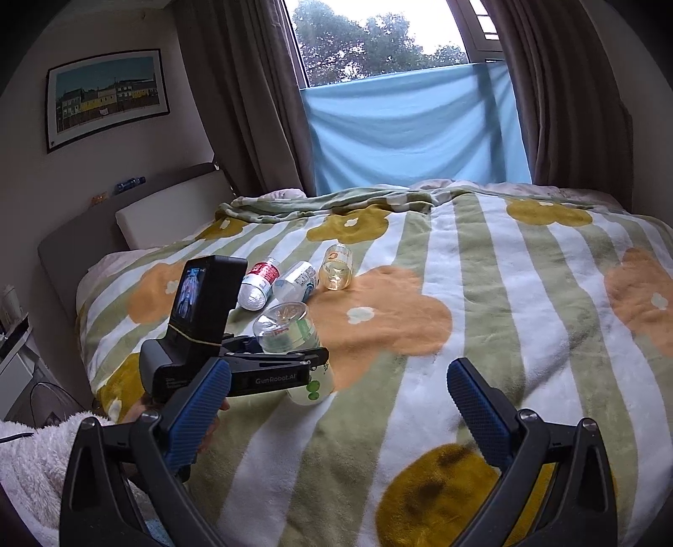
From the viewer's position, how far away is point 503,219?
48.7cm

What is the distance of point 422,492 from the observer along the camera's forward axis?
154mm

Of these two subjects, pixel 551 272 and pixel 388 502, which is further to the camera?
pixel 551 272

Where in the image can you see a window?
(378, 38)

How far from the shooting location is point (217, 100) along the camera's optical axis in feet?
3.331

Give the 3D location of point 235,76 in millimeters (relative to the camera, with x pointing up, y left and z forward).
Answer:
(1070, 515, 906)

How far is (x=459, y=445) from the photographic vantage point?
17.9 centimetres

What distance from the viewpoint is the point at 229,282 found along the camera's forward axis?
0.563 ft

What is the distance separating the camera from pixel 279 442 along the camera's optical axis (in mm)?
228

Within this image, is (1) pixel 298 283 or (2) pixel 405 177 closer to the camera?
(1) pixel 298 283

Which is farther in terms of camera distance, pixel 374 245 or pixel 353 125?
pixel 353 125

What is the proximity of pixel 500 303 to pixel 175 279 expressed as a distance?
765mm

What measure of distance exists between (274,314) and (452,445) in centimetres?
21.5

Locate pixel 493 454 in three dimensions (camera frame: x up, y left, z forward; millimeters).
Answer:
(-59, -55, 65)

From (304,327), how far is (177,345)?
119 mm

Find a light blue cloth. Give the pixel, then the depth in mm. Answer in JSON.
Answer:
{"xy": [412, 134], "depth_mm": 1022}

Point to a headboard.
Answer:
(84,235)

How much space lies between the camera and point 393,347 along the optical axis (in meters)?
0.313

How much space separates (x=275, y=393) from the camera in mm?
296

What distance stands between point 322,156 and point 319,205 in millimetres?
522
